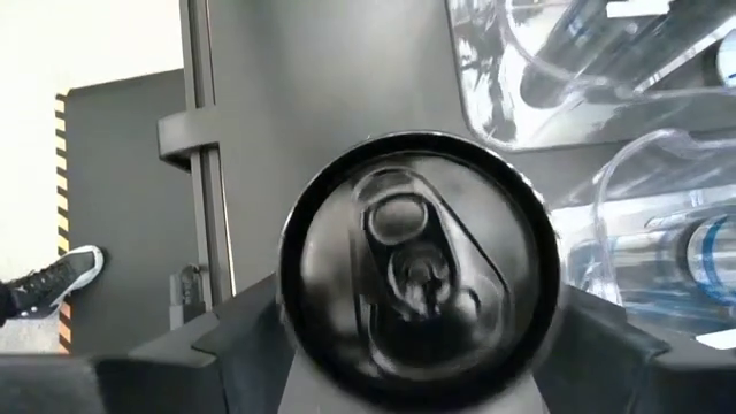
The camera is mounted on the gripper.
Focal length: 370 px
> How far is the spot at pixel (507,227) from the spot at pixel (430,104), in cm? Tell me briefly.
The distance is about 17.6 centimeters.
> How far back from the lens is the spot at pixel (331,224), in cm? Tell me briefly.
Looks like 8.7 centimeters.
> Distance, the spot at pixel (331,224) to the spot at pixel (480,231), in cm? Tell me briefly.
roughly 3.4 centimeters
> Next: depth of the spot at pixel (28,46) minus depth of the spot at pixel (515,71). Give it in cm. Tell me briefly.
96.9 centimeters more distance.
